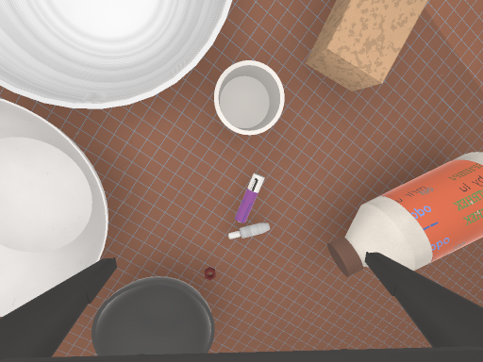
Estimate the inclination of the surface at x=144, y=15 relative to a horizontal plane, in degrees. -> 1°
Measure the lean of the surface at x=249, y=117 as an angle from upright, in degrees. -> 90°
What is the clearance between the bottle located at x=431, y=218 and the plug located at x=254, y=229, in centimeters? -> 5.1 cm
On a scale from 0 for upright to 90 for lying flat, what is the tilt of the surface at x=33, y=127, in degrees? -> 39°
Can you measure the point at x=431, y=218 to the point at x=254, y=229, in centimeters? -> 13.3 cm
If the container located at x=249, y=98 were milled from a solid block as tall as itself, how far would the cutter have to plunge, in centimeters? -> 2.7 cm
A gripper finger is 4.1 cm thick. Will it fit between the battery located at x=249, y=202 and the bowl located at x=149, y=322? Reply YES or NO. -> YES
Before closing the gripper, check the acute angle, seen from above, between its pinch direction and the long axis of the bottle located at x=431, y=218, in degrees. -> 24°
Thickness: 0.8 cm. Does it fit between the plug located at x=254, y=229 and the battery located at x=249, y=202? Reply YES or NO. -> NO
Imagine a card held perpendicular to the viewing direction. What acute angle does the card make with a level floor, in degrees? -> 14°
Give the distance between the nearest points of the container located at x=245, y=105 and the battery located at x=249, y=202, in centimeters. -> 3.4 cm
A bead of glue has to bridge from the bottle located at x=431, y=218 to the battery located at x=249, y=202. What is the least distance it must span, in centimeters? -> 7.2 cm
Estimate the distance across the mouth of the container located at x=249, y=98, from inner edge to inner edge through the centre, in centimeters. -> 4.4 cm
